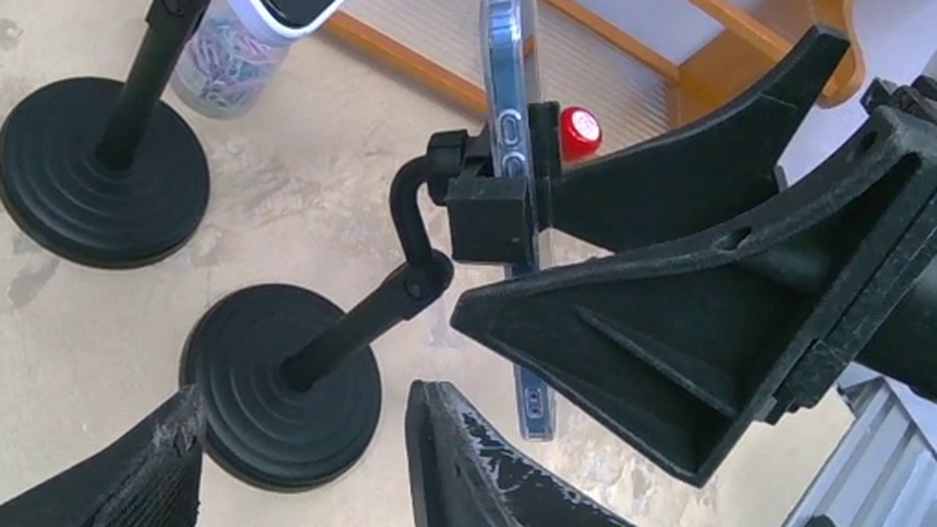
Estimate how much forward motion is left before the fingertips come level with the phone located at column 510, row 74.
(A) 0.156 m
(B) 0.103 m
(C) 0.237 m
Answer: B
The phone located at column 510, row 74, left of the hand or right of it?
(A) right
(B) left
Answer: A
